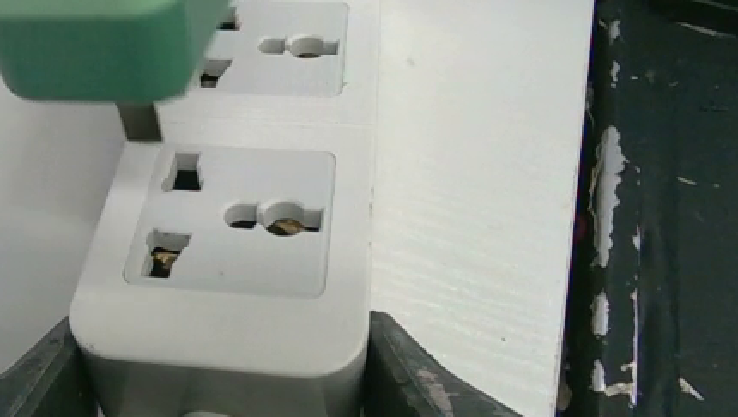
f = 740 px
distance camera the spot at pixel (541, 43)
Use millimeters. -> 243 millimeters
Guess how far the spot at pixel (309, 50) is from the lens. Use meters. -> 0.169 meters
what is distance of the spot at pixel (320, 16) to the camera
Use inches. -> 6.7 inches
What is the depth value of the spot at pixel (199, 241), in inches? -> 4.9 inches
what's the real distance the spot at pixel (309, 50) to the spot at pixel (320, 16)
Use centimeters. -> 0.9 centimeters
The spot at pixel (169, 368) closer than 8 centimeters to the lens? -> no
